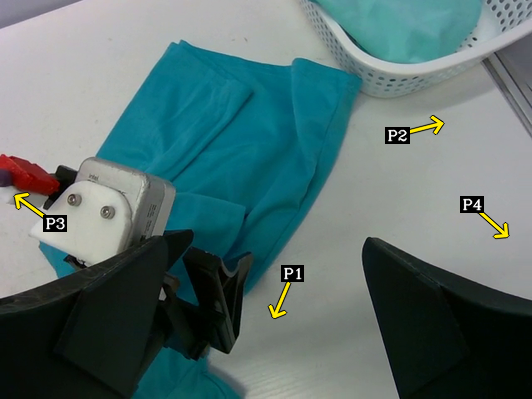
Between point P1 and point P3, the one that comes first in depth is point P3.
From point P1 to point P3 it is 26 centimeters.
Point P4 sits 34 centimeters from the camera.
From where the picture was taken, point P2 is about 38 centimeters away.
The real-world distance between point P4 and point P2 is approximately 14 centimeters.
